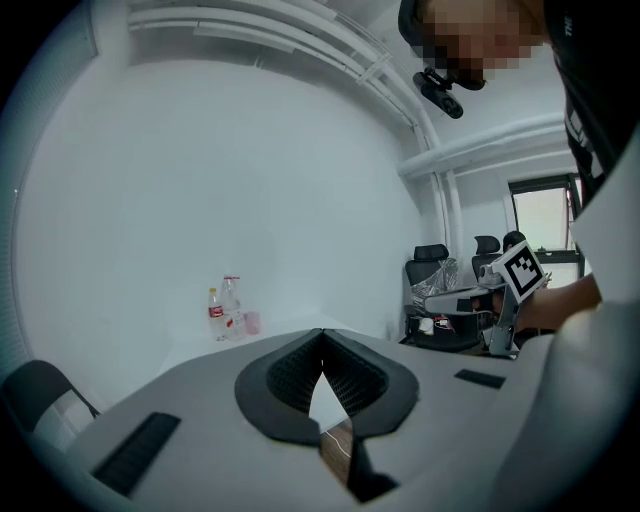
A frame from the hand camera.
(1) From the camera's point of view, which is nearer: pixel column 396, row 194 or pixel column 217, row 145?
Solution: pixel column 217, row 145
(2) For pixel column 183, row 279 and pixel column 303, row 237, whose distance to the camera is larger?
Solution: pixel column 303, row 237
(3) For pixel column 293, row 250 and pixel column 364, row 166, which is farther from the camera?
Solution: pixel column 364, row 166
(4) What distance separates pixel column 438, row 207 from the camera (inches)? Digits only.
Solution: 57.1
